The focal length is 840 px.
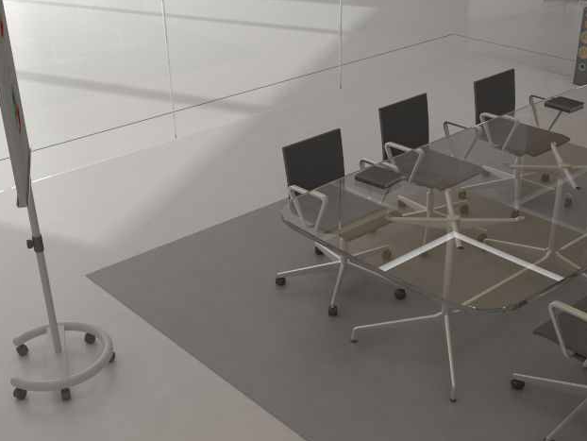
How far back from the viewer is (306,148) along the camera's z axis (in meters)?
4.58

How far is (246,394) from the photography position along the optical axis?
12.7 feet

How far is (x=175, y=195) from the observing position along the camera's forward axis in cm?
591

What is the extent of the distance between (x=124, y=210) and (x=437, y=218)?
102 inches

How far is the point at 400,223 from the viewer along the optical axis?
151 inches

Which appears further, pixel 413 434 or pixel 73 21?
pixel 73 21

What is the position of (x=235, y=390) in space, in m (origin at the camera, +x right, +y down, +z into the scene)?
(-0.27, 0.80, 3.91)

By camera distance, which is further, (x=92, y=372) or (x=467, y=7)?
(x=467, y=7)

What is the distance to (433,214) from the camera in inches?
153

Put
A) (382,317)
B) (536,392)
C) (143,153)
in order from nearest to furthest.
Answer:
1. (536,392)
2. (382,317)
3. (143,153)

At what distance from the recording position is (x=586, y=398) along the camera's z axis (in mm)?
3795

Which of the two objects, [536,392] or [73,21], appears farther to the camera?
[73,21]

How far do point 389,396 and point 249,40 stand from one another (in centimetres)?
408

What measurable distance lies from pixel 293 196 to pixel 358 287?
0.68m

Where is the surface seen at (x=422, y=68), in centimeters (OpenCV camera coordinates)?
(131, -154, 856)

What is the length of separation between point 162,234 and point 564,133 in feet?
8.26

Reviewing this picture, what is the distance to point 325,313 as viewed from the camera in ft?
14.7

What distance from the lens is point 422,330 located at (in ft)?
14.2

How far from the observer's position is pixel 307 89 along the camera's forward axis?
304 inches

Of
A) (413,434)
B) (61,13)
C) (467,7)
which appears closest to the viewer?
(413,434)

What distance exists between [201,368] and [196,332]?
312mm

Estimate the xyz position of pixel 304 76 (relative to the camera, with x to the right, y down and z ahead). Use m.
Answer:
(0.10, -1.30, 7.64)

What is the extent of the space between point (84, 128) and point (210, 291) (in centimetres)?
223
